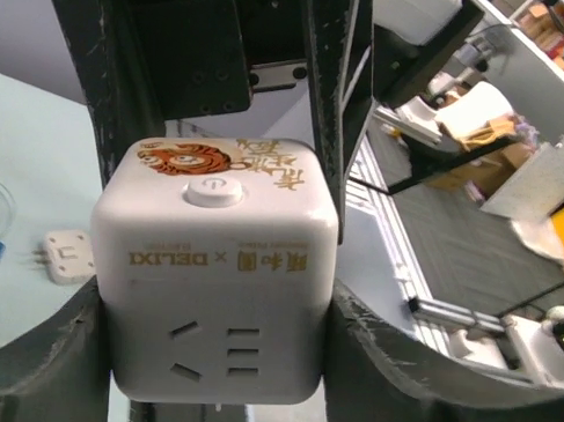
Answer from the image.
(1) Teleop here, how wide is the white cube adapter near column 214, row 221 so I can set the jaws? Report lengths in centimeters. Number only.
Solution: 5.4
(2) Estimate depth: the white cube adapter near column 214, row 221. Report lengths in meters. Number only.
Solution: 0.108
